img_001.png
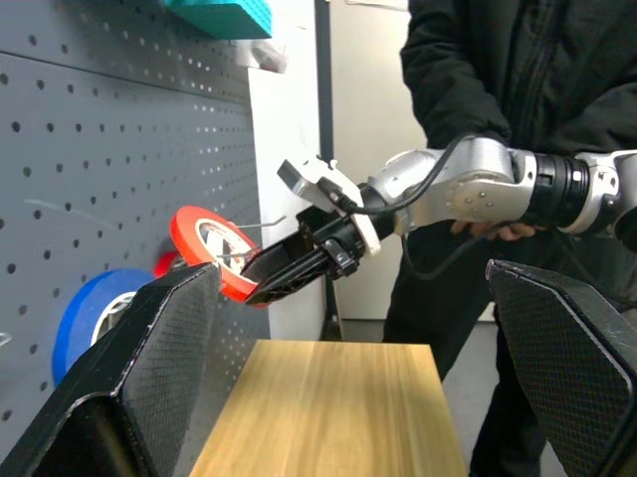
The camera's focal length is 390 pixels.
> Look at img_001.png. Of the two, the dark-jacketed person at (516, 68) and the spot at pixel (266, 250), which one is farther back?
the dark-jacketed person at (516, 68)
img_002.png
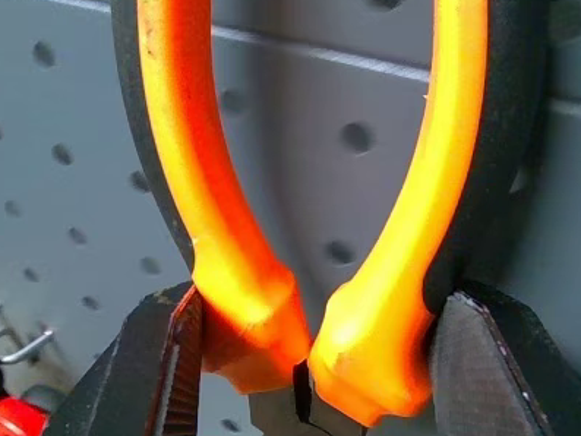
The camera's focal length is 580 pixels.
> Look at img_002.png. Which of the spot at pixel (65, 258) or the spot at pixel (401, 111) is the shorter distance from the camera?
the spot at pixel (401, 111)
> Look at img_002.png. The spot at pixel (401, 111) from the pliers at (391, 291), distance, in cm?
roughly 2.9 centimeters
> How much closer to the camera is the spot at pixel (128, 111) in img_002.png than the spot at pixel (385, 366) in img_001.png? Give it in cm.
49.2 centimeters
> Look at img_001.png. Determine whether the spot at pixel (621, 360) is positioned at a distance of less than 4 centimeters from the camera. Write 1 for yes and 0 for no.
0
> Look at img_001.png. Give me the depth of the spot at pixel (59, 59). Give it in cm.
roughly 23.9 centimeters
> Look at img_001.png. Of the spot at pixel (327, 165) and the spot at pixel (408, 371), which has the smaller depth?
the spot at pixel (327, 165)
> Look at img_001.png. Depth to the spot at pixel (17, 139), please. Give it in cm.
roughly 21.1 centimeters
